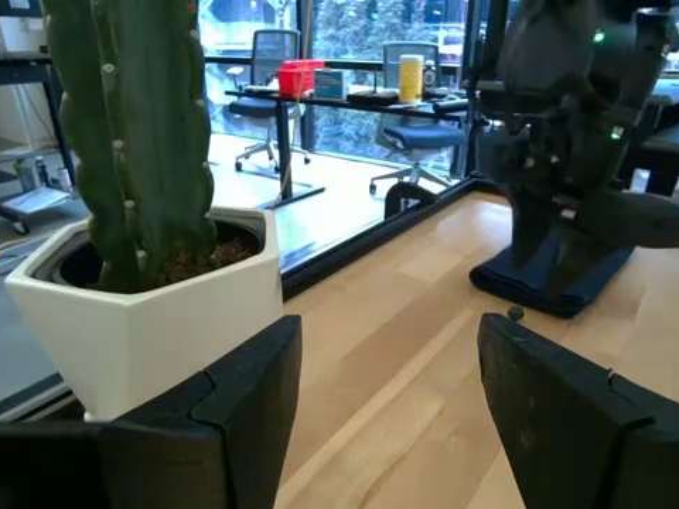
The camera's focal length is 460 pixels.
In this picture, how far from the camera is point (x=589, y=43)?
11 in
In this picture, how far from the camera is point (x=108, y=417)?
10 in
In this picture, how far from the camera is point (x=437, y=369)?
15 in
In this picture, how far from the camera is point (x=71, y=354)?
9 in
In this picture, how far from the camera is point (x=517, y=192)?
14 in
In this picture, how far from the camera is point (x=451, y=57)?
120 in
